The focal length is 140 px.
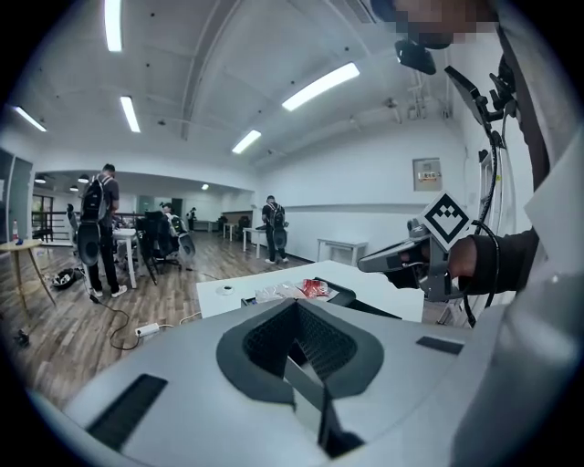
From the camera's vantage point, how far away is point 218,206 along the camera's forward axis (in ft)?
17.48

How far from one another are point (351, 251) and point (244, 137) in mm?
3425

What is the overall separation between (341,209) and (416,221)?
9.308ft

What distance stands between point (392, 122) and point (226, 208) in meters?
6.02

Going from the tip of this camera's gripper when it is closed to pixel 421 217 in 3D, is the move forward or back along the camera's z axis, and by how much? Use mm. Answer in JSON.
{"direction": "forward", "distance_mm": 74}

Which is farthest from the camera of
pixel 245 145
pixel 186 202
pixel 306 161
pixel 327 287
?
pixel 186 202

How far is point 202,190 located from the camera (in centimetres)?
488.6

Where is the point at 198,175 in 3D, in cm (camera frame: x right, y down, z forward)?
(-292.1, -171.6, 355.7)

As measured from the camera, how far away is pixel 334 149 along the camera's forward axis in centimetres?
285.6

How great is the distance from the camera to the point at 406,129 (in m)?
1.77

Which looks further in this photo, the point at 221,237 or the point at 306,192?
the point at 221,237

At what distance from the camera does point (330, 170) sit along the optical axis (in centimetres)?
296.1

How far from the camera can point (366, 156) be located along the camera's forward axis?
2.38 meters

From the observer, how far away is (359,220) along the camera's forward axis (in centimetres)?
259.7

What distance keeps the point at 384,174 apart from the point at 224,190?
5693 millimetres

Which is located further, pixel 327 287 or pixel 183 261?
pixel 183 261

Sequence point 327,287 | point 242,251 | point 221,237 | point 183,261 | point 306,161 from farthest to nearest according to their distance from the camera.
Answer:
point 221,237 → point 242,251 → point 306,161 → point 183,261 → point 327,287

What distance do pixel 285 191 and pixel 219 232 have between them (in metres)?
3.62

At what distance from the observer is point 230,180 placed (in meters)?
4.25

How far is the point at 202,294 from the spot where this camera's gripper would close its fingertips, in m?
0.43

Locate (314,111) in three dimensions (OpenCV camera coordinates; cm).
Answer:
(41.8, -249.7, 232.1)

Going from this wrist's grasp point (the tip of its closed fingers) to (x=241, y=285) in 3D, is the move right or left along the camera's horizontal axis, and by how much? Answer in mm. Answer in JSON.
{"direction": "left", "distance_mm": 206}

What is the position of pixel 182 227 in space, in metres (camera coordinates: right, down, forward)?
(-1.982, -0.072, 2.051)

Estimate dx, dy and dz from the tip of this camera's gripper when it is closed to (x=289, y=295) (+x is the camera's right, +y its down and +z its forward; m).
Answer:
(-0.017, 0.078, 0.155)

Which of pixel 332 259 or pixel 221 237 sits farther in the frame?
pixel 221 237

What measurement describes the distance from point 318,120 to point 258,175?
3063 mm

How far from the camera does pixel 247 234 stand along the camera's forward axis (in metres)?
5.30
